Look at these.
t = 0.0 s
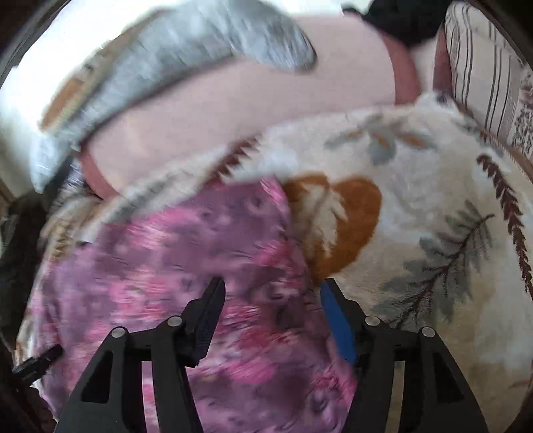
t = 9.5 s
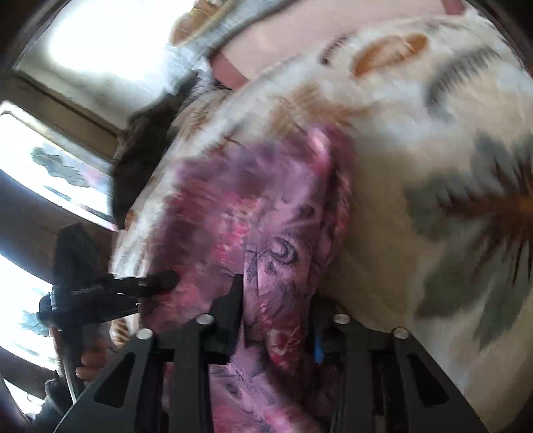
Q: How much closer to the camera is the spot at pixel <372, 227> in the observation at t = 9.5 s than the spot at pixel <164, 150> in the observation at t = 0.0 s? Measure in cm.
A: 19.1 centimetres.
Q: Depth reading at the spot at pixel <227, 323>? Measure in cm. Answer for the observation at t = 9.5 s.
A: 7.5 centimetres.
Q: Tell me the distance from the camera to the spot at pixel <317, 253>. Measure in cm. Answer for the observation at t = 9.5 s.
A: 9.7 centimetres.
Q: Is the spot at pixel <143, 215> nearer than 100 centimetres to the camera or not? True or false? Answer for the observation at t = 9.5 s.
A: True.
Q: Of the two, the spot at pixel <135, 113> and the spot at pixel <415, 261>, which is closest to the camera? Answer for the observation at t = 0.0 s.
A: The spot at pixel <415, 261>.
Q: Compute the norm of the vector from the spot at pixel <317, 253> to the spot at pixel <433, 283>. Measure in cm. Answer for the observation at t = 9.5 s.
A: 7.0 centimetres.
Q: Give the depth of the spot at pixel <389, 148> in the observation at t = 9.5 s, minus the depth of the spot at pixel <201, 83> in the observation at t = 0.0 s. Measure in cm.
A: -11.4 centimetres.
